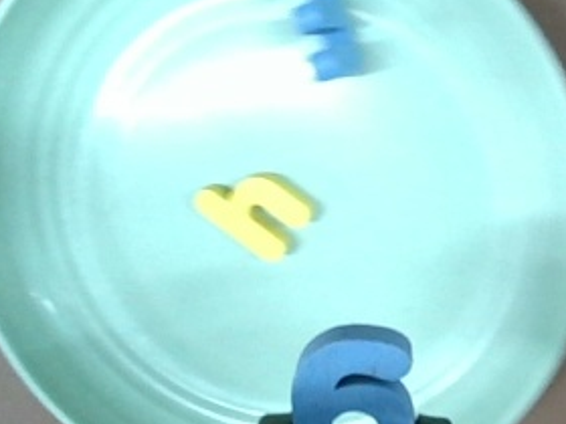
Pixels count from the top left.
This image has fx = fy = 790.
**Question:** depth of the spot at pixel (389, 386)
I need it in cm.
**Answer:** 15 centimeters

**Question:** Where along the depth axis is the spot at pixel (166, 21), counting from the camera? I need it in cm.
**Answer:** 25 centimeters

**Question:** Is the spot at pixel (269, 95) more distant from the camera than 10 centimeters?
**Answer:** yep

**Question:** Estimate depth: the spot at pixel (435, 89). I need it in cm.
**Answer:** 24 centimeters

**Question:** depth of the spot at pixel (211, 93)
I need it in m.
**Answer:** 0.26 meters

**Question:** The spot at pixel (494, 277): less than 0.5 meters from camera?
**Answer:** yep

